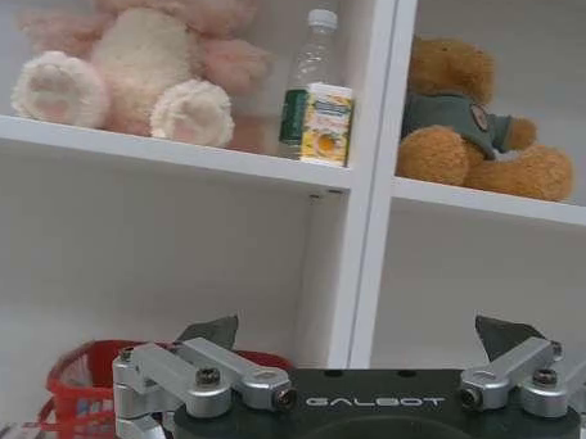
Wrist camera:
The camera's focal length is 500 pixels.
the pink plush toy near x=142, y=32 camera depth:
52.0 centimeters
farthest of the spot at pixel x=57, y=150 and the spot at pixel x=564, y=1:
The spot at pixel x=564, y=1
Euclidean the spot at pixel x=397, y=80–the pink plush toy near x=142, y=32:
26.7 centimeters
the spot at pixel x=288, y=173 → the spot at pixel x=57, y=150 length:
20.6 centimeters
